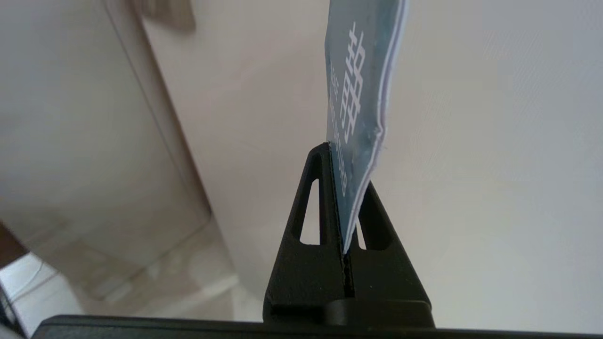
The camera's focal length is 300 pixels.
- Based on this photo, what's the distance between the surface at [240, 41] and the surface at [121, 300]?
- 104.1 centimetres
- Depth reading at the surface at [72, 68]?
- 65.5 centimetres
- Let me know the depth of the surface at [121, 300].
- 99.9 centimetres
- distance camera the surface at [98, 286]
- 94.2 centimetres
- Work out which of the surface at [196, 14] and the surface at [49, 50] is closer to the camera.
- the surface at [196, 14]
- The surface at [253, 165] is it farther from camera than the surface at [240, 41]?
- yes
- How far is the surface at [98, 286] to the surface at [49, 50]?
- 70.4 centimetres
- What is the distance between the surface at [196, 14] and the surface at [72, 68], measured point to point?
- 50.8 centimetres
